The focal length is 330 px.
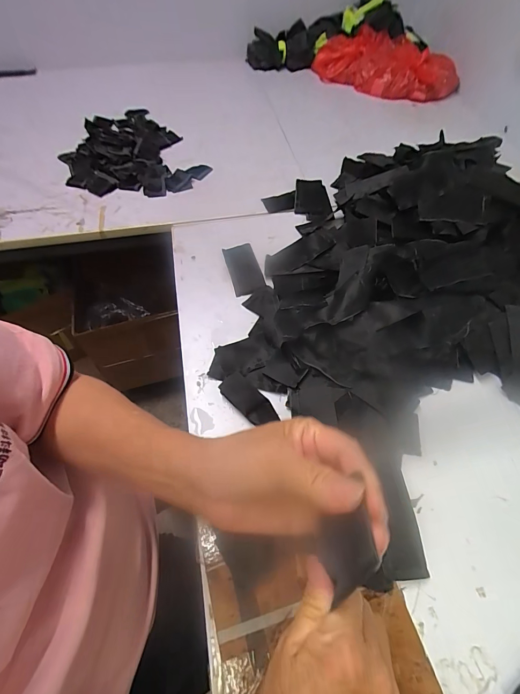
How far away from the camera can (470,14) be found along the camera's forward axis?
92.8cm

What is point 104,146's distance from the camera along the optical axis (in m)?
0.763

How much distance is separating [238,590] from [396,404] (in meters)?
0.276

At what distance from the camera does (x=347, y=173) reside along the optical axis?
76.1 centimetres

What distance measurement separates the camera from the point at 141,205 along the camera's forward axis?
27.50 inches

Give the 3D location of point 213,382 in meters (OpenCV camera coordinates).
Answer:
(-0.064, 0.049, 0.461)

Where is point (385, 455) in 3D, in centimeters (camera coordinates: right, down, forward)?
(15.3, 13.2, 40.5)

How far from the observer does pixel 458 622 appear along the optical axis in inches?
12.65

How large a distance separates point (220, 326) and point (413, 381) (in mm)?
288

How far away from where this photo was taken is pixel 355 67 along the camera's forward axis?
1.065m

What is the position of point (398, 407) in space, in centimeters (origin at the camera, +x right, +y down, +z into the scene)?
(17.7, 7.8, 42.6)

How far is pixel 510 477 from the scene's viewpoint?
0.396 m

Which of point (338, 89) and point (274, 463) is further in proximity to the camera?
point (338, 89)

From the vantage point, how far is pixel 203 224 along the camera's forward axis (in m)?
0.657

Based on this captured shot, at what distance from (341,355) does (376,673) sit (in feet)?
1.050

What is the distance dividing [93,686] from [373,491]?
30.3cm

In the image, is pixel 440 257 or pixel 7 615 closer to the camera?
pixel 7 615

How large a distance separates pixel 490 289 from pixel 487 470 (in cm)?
25.2

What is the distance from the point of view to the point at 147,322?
2.989 feet

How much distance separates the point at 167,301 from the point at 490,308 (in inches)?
36.24

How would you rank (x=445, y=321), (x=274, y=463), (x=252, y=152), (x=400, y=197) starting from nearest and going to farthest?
(x=274, y=463)
(x=445, y=321)
(x=400, y=197)
(x=252, y=152)

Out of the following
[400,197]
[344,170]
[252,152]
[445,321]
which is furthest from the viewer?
[252,152]

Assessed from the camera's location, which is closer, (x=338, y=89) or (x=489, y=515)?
(x=489, y=515)
